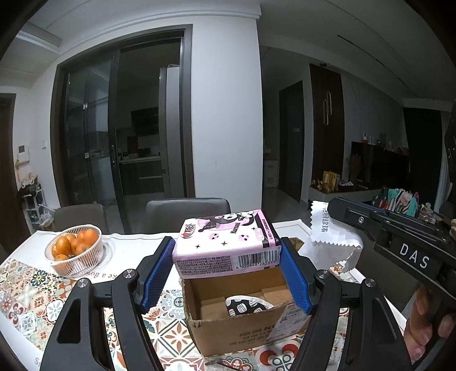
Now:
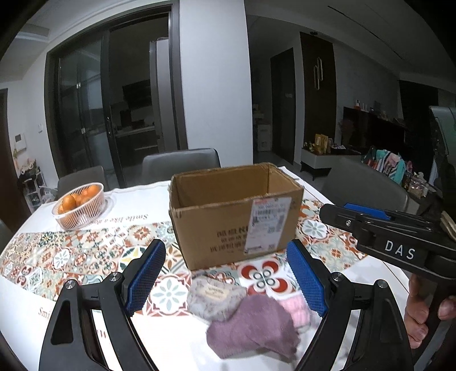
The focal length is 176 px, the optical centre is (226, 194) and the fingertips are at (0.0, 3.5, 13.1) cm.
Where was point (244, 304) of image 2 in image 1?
out of view
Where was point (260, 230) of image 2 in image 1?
[287, 324]
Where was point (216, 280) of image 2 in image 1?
[233, 368]
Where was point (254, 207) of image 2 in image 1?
[286, 310]
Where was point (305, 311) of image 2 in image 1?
out of view
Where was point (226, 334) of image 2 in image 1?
out of view
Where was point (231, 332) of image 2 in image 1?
out of view
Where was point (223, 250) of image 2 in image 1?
[243, 343]
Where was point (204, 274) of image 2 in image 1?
[219, 361]
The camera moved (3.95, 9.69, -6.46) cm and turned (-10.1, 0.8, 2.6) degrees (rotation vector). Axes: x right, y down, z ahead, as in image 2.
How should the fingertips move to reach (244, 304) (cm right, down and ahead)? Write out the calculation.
Match in image 1: out of view, so can't triangulate
Estimated depth ~ 22.8 cm
Right of the camera ~ 2.8 cm
Down from the camera ~ 16.6 cm
Offset = (right, down, depth) - fingertips = (2.8, 16.6, 22.8) - (0.0, 3.5, 13.1) = (2.8, 13.1, 9.7) cm
Between the fingers? no
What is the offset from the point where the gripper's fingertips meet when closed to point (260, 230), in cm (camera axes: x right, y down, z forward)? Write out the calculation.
Match in image 1: (287, 324)
Lens distortion: too large to triangulate
Estimated depth ~ 31.0 cm
Right of the camera ~ 6.3 cm
Down from the camera ~ 6.6 cm
Offset = (right, down, depth) - fingertips = (6.3, 6.6, 31.0) - (0.0, 3.5, 13.1) = (6.3, 3.1, 17.9) cm
Between the fingers? no
